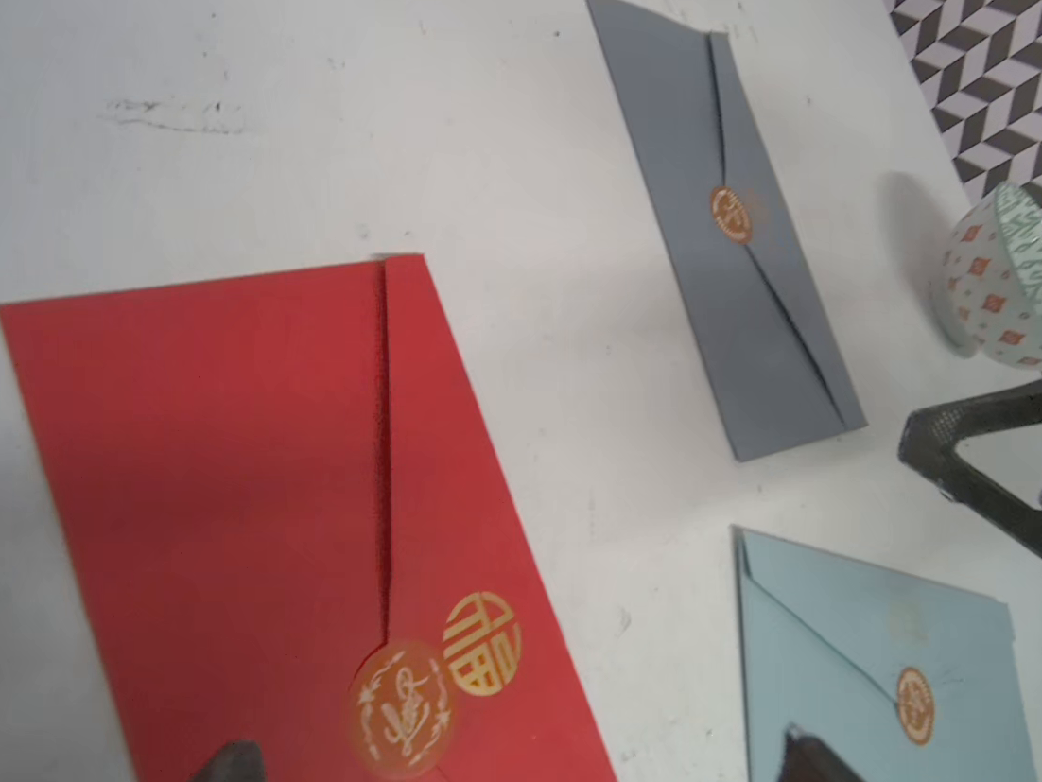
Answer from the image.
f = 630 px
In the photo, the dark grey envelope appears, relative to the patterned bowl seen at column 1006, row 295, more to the left.
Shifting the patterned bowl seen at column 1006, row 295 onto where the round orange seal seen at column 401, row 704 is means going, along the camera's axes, 32 centimetres to the left, 13 centimetres down and 20 centimetres back.
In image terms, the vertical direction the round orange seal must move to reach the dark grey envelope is up.
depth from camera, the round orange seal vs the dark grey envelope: closer
